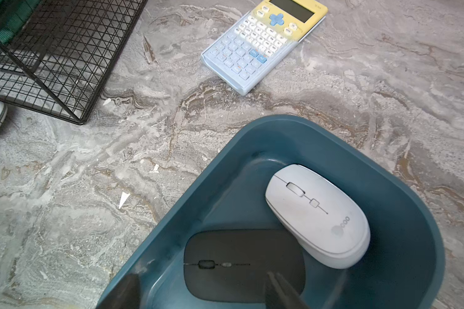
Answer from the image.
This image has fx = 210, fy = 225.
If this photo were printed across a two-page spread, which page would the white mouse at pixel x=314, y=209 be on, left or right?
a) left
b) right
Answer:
b
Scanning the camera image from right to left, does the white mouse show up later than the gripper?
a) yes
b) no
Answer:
b
